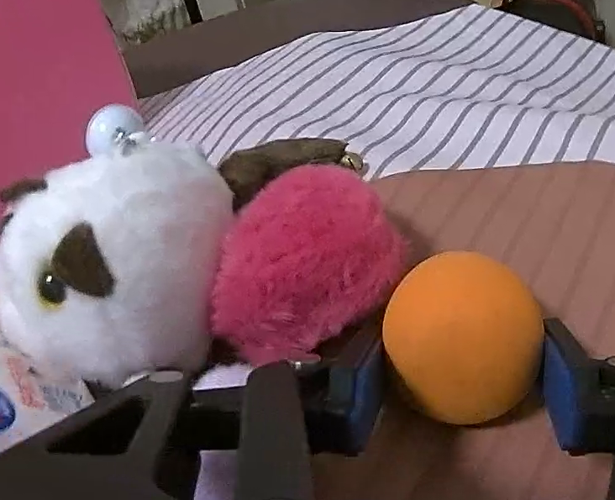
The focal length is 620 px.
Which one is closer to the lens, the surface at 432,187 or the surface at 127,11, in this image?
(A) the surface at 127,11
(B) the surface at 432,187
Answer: B
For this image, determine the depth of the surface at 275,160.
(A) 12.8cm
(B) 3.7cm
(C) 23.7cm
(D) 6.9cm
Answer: C
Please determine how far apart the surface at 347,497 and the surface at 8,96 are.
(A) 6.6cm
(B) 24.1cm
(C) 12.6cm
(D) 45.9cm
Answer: B
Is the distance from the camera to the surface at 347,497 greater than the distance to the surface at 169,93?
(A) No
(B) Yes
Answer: A
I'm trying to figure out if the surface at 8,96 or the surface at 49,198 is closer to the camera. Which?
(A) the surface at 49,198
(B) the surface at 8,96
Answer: A
